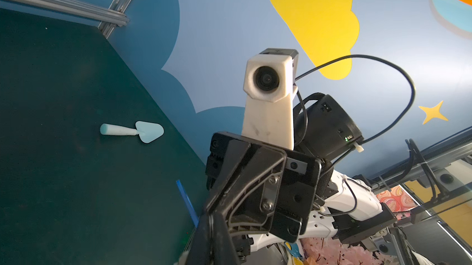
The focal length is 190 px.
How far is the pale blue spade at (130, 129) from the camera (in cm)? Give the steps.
Real span ≈ 18.0 cm
Endpoints: (101, 125), (161, 135)
Apparent span = √((161 - 101)² + (135 - 125)²) = 61 px
Distance from the camera = focal length · real span / apparent span = 190 · 18.0 / 61 = 56.1 cm
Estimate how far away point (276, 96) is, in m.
0.147
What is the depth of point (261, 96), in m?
0.153
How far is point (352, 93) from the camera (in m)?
0.570
